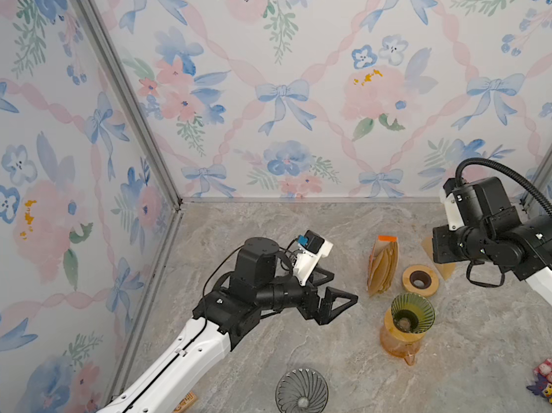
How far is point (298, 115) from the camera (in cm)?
104.8
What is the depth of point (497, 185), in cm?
53.2
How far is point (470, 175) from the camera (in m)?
1.214
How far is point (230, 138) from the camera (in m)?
1.108
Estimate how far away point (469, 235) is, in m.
0.588
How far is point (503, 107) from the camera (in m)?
1.032
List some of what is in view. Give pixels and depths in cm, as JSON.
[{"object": "grey glass dripper", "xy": [300, 390], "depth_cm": 81.8}, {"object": "orange glass carafe", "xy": [409, 349], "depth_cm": 91.9}, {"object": "colourful small toy figures", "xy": [550, 383], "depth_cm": 83.8}]
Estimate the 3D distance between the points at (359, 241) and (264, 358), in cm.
45.0
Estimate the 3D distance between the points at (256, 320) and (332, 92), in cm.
68.4
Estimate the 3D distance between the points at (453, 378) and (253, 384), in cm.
47.2
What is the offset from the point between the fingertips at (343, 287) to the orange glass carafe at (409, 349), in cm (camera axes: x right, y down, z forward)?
17.0, 18.2, 19.4
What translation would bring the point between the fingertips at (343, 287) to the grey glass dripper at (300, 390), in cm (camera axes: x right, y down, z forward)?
-9.3, 24.3, 9.3
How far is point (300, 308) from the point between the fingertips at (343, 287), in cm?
10.4
